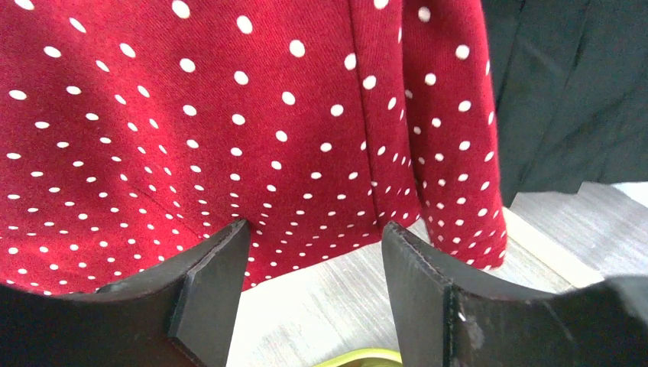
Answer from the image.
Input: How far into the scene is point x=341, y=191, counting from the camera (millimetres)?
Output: 132 millimetres.
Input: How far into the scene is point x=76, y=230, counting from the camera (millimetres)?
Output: 148 millimetres.
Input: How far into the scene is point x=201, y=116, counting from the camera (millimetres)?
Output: 105 millimetres.
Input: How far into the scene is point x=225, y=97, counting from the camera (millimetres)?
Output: 101 millimetres.
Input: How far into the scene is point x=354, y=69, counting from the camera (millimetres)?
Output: 98 millimetres.
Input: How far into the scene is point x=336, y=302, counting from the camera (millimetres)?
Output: 505 millimetres.
